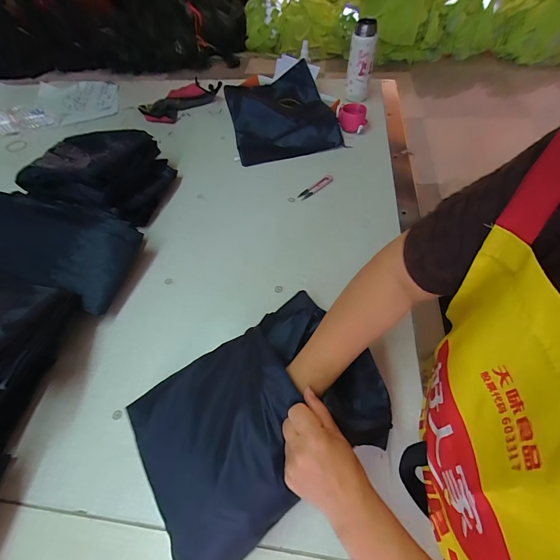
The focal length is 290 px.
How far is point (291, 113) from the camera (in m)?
0.801
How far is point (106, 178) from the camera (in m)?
0.615
